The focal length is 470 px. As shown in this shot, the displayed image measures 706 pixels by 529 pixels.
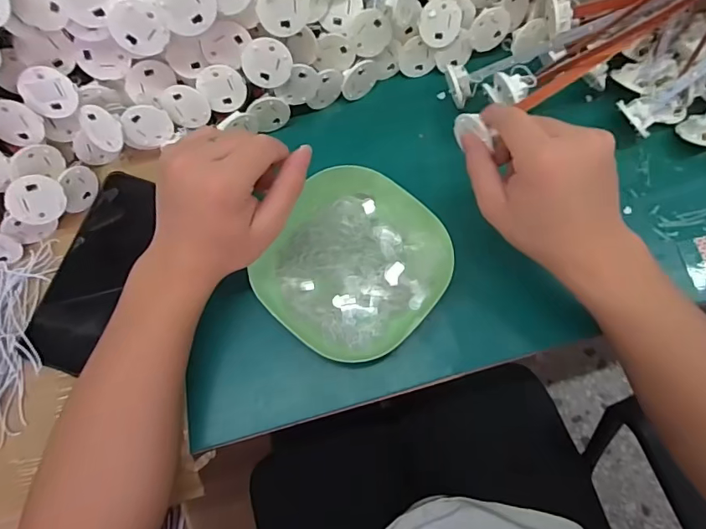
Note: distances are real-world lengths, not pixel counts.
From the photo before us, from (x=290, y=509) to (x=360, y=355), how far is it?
0.418 m

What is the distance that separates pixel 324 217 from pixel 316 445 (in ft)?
1.392

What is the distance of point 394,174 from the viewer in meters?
0.410

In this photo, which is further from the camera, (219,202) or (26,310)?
(26,310)

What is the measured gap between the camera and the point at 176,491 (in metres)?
0.346

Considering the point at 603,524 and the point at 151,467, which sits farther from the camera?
the point at 603,524

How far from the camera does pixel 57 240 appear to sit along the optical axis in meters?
0.393

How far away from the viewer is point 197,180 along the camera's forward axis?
276 mm

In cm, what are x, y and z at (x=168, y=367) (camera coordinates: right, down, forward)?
(-12.3, 6.9, 31.4)

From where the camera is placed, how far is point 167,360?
1.021 ft

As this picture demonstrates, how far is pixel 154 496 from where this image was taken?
1.034 feet

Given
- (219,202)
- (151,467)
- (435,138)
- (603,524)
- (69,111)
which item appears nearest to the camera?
(219,202)

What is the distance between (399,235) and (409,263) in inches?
0.96

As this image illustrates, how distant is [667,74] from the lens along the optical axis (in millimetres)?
424

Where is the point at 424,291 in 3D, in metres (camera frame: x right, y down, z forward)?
(0.057, 0.022, 0.374)

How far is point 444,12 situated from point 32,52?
324 mm

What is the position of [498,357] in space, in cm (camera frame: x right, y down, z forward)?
(11.4, 7.3, 36.8)

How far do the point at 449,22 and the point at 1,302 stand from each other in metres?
0.437

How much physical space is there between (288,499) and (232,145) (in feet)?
1.810

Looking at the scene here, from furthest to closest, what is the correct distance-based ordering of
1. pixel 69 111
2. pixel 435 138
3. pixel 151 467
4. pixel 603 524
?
pixel 603 524, pixel 435 138, pixel 69 111, pixel 151 467

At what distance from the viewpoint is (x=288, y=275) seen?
0.383 meters

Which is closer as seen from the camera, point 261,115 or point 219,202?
point 219,202

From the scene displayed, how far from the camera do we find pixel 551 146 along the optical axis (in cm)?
28.4
